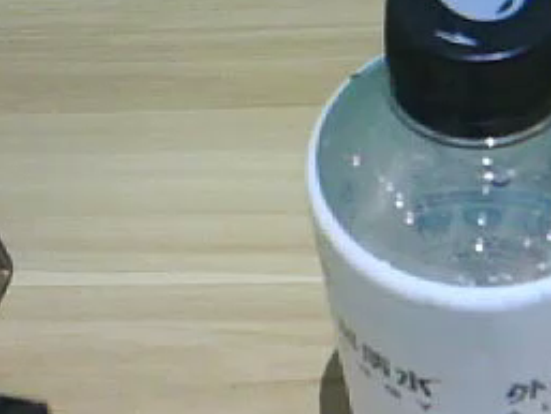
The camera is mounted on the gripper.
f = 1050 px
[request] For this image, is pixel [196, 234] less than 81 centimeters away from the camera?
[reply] Yes.
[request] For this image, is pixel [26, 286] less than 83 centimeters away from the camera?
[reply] Yes.
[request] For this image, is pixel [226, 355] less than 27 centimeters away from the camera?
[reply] No.
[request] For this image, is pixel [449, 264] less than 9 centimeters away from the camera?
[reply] No.
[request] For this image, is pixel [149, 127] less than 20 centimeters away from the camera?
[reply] No.
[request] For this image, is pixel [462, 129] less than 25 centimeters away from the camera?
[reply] Yes.
